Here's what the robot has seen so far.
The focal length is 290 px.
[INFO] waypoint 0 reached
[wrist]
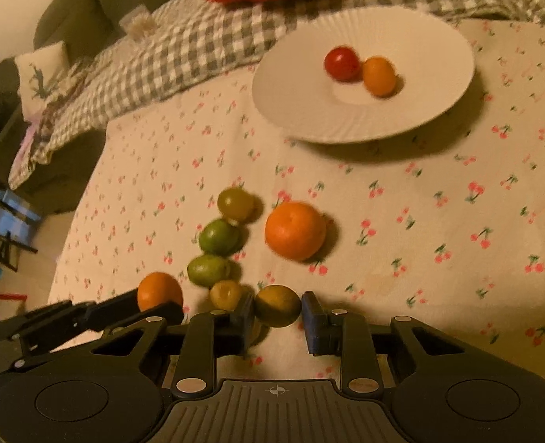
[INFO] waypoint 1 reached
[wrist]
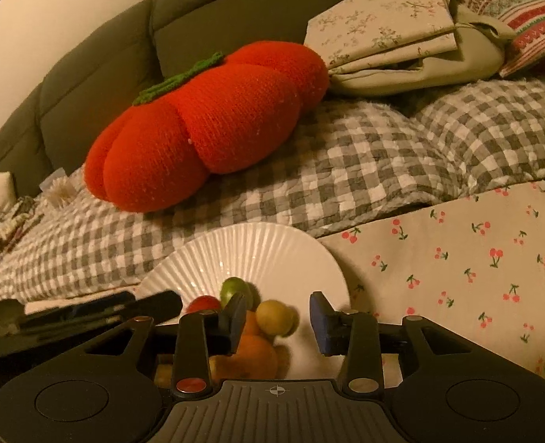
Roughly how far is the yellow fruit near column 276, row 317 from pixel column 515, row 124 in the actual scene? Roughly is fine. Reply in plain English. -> Somewhere around 32 centimeters.
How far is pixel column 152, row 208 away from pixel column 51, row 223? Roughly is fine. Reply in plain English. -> Around 36 centimeters, point to point.
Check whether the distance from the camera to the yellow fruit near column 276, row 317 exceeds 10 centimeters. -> Yep
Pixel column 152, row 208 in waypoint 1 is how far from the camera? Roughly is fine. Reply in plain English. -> Its depth is about 30 centimeters.
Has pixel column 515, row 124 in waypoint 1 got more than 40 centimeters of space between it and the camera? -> Nope
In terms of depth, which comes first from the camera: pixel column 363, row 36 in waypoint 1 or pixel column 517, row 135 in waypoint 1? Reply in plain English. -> Pixel column 517, row 135 in waypoint 1 is closer.
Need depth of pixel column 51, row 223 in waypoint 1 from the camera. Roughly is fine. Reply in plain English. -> The depth is 47 centimeters.
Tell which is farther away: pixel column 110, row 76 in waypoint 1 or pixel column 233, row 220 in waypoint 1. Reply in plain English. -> Pixel column 110, row 76 in waypoint 1 is further away.
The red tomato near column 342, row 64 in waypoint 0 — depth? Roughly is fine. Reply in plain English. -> 25 centimeters, roughly.
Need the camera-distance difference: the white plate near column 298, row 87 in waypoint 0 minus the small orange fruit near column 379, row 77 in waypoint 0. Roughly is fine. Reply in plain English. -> 5 centimeters, approximately.
